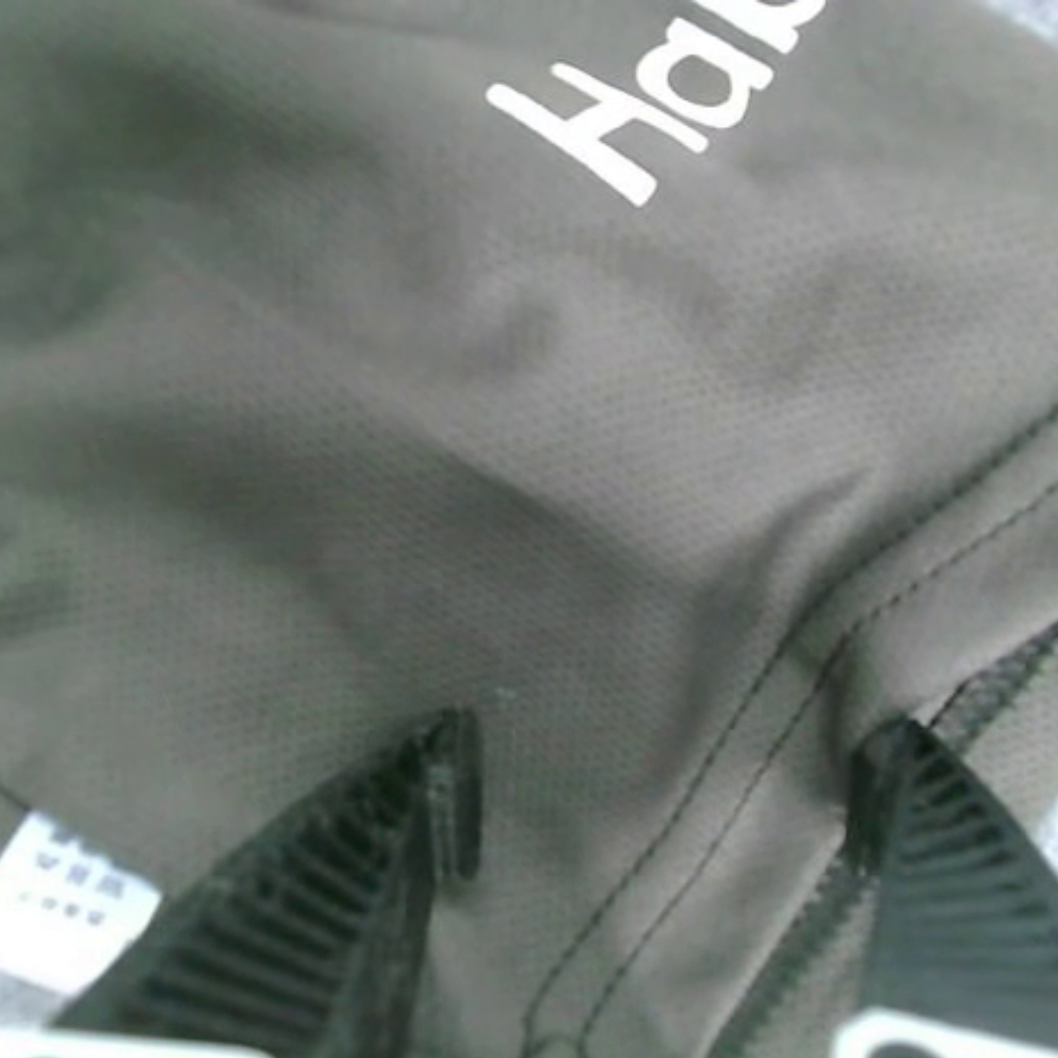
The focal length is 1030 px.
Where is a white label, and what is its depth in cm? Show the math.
Position in the image: (53, 885)
Opposite edges: (15, 978), (97, 854)
Apparent span = √((97 - 15)² + (978 - 854)²) = 149 px
Actual span ≈ 1.9 cm
Distance = focal length · actual span / apparent span = 1030 · 1.9 / 149 = 13.1 cm
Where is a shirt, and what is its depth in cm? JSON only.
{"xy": [429, 411], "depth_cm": 13.2}
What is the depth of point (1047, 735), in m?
0.141
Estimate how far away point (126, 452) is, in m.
0.137
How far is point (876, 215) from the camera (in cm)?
13.8
